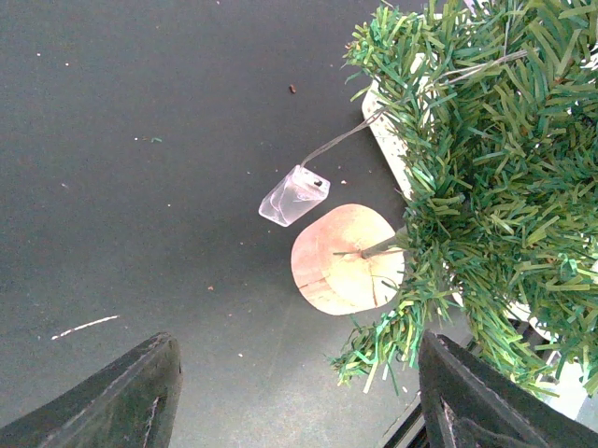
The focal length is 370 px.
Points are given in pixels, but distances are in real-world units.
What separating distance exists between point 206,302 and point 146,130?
0.160 m

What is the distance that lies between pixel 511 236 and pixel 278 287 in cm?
20.5

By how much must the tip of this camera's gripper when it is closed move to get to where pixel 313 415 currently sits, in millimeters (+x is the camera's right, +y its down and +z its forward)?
(11, 127, 212)

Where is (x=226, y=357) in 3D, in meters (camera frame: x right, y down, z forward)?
(-0.058, 0.104, 0.291)

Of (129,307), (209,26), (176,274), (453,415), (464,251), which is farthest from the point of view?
(209,26)

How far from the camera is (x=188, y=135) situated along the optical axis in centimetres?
33.8

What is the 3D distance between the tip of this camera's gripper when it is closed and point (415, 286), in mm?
101

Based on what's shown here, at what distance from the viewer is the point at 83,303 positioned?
25.8cm

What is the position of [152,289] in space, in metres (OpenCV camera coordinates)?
(-0.114, 0.049, 0.282)

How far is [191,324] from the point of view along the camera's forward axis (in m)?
0.286

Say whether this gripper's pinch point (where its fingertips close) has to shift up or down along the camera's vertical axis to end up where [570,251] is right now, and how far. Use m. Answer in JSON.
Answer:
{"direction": "up", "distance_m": 0.022}

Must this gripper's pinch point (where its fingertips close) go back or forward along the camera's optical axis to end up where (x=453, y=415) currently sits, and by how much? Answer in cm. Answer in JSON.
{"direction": "back", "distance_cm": 1.8}

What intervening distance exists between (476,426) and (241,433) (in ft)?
0.842

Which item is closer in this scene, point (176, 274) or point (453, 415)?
point (453, 415)

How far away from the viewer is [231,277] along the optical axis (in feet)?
1.028

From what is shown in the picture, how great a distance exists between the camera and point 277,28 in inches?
17.14

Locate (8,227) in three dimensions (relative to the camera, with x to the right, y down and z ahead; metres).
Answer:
(-0.203, 0.000, 0.252)

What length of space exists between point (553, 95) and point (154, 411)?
0.612 ft

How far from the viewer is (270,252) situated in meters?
0.338

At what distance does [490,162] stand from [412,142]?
41 millimetres

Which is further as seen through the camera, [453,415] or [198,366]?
[198,366]

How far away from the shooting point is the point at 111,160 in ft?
0.981

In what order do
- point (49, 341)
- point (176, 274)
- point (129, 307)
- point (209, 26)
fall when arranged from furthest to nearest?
point (209, 26)
point (176, 274)
point (129, 307)
point (49, 341)

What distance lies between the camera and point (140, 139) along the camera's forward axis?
316mm

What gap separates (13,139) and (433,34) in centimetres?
29.6

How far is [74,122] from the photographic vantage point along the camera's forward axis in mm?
295
